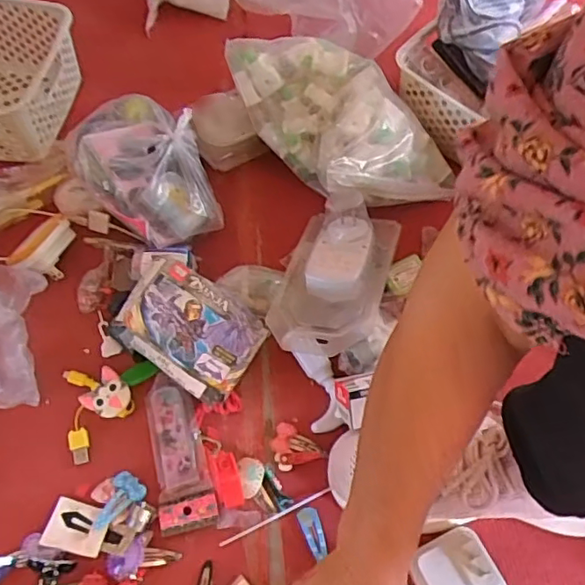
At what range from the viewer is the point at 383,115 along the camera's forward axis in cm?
60.0

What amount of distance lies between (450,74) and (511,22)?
8.2 cm

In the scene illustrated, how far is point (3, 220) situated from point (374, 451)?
0.497 meters

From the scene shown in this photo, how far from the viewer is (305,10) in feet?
2.408

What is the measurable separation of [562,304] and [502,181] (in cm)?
4.8

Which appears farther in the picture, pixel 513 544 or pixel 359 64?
pixel 359 64

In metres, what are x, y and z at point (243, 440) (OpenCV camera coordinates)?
(-0.045, 0.137, 0.529)

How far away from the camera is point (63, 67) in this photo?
72.6cm

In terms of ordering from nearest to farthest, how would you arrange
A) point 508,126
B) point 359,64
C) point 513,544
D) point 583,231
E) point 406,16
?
point 583,231, point 508,126, point 513,544, point 359,64, point 406,16

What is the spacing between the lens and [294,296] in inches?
21.63

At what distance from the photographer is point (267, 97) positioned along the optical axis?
0.653m

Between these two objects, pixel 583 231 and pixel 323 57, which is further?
pixel 323 57

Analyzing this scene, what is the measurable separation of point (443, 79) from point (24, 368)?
21.66 inches

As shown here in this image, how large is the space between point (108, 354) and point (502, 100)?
1.565 ft

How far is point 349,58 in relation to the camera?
640 mm

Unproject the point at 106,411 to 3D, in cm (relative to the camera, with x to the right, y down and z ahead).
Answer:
(-17.2, 11.0, 53.0)

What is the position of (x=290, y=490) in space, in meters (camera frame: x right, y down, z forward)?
(-0.002, 0.175, 0.507)

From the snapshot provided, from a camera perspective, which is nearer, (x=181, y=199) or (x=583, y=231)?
(x=583, y=231)

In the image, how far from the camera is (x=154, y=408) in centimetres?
53.6

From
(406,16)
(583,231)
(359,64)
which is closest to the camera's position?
(583,231)

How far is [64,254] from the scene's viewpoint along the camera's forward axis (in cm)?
60.7

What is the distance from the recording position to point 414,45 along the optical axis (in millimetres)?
674

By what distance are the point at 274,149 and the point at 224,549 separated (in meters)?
0.418
